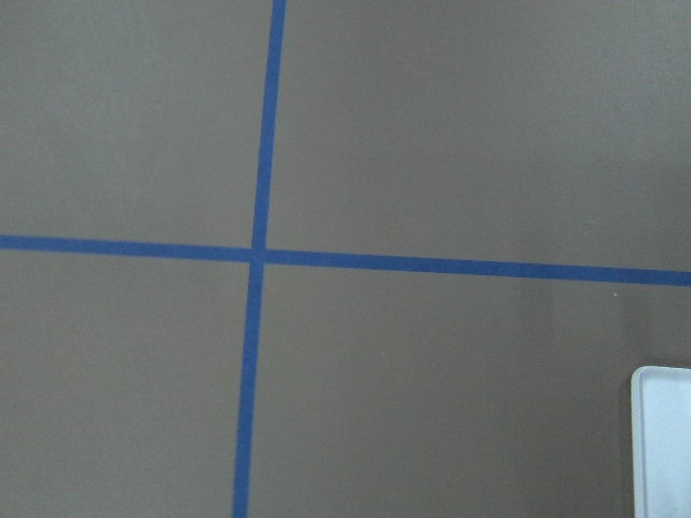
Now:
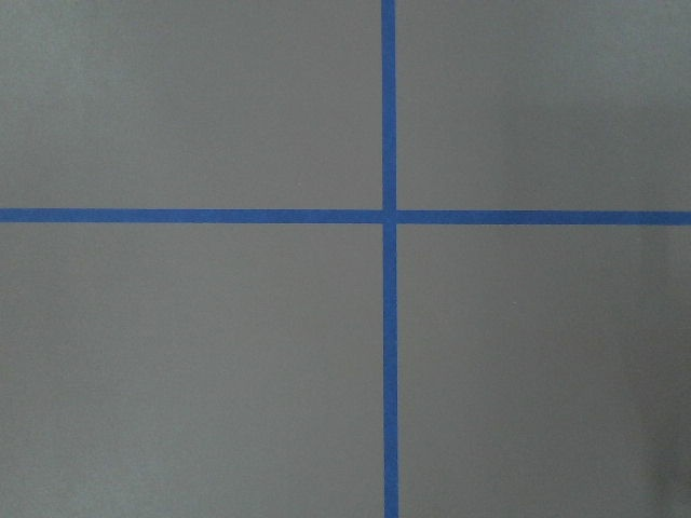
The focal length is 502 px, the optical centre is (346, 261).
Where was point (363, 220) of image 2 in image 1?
[230, 258]
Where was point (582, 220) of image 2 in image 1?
[457, 269]
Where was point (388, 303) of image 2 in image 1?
[248, 346]
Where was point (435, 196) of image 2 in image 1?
[306, 238]
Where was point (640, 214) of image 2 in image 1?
[520, 266]
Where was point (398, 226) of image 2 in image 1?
[266, 265]
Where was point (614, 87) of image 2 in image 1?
[494, 139]
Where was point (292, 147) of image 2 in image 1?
[167, 183]
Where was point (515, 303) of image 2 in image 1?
[383, 354]
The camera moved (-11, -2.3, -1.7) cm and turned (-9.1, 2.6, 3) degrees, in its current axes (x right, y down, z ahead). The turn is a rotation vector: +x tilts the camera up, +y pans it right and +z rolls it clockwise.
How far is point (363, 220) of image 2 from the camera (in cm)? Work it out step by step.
In image 1: (230, 258)
Lens distortion: small
Corrected for the turn = (230, 258) rotated by (9.1, -2.6, -3) degrees = (202, 184)
Disparity in x = 202 - 363 = -161 px
Pixels from centre = 202 - 346 = -144 px
Depth = (focal length * move right - pixels from centre * move ahead) / disparity = (502 * (-11) - (-144) * (-1.7)) / (-161) = (-5522 - 244.8) / (-161) = -5766.8 / (-161) = 35.8 cm
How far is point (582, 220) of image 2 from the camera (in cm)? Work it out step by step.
In image 1: (457, 269)
Lens distortion: small
Corrected for the turn = (457, 269) rotated by (9.1, -2.6, -3) degrees = (433, 184)
Disparity in x = 433 - 582 = -149 px
Pixels from centre = 433 - 346 = 87 px
Depth = (focal length * move right - pixels from centre * move ahead) / disparity = (502 * (-11) - 87 * (-1.7)) / (-149) = (-5522 - (-147.9)) / (-149) = -5374.1 / (-149) = 36.1 cm
